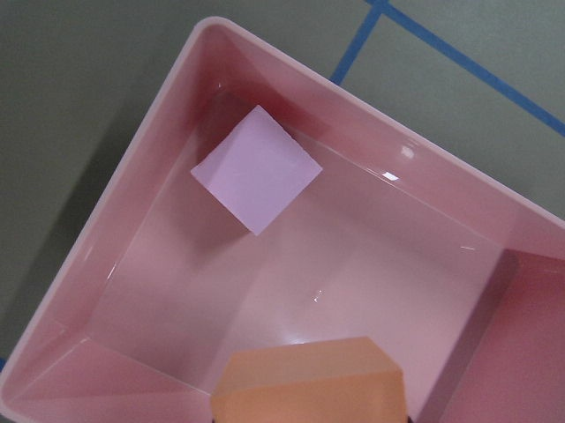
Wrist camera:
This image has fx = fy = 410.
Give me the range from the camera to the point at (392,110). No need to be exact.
34 cm
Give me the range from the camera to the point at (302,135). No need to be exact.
33 cm
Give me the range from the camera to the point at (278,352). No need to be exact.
14 cm
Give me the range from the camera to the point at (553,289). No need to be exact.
32 cm
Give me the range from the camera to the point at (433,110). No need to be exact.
35 cm
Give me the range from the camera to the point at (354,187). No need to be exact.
34 cm
